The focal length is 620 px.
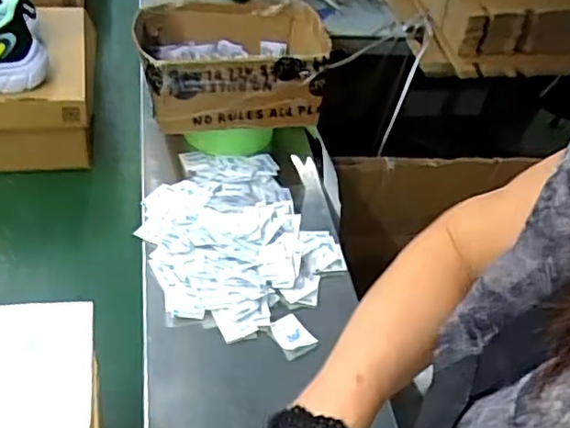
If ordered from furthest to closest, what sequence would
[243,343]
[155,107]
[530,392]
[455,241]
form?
[155,107] → [243,343] → [455,241] → [530,392]

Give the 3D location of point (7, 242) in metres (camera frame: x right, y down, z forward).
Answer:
(-0.343, 0.036, 0.743)

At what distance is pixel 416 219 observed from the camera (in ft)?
4.35

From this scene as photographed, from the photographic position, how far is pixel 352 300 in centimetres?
70.3

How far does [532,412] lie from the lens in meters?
0.25

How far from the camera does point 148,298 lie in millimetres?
666

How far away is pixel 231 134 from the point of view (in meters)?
0.83

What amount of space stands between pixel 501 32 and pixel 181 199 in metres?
0.65

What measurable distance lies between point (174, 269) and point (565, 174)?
0.45 metres

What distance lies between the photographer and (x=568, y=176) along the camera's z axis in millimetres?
311

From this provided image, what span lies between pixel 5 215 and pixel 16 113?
0.13m

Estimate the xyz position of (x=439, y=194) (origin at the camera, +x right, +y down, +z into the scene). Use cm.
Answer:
(30.5, -3.6, 126.3)

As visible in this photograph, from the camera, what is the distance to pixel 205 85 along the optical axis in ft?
2.52

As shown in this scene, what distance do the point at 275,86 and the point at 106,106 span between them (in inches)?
12.31

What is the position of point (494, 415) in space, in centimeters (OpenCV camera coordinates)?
(8.8, 8.5, 26.2)

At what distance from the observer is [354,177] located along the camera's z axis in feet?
3.85

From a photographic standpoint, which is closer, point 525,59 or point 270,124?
point 270,124

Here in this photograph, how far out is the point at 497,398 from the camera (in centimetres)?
26.7

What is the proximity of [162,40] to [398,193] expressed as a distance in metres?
0.56

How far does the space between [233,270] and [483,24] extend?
2.150 ft

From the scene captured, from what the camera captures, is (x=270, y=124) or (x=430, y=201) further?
(x=430, y=201)

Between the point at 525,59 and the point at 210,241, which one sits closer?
the point at 210,241

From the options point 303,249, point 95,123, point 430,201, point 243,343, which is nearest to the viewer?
point 243,343
